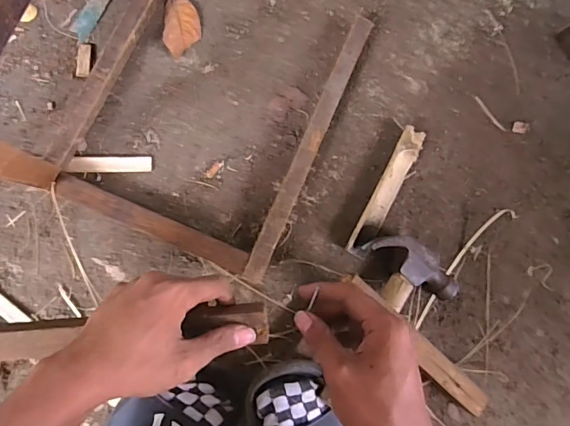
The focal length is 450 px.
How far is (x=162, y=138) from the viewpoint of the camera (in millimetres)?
558

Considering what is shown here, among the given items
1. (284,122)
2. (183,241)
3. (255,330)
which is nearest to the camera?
(255,330)

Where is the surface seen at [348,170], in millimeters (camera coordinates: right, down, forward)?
(81, -56, 593)

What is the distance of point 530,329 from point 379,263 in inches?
8.34

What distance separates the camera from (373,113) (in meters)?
0.603

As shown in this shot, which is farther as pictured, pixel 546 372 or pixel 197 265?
pixel 546 372

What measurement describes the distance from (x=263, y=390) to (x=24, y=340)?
0.802ft

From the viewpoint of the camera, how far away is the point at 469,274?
0.607 meters

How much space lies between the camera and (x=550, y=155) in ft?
2.082

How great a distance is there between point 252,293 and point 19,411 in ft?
1.015

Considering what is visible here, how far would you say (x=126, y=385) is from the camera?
314 mm

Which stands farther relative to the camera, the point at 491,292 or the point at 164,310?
the point at 491,292

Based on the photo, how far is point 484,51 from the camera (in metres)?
0.627

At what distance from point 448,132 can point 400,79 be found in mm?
94

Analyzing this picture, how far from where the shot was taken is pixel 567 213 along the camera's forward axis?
0.636m

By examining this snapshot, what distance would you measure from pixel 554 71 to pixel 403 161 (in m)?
0.252

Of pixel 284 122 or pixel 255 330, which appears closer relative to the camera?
pixel 255 330

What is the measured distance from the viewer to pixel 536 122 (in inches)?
24.74

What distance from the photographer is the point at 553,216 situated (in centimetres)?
63.3

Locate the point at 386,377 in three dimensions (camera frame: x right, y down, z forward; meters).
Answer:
(0.071, 0.118, 0.338)

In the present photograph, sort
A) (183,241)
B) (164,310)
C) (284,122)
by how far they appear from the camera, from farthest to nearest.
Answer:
(284,122) → (183,241) → (164,310)

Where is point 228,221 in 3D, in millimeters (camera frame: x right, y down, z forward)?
(-72, 10, 567)

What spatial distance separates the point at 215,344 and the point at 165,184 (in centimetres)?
26.9
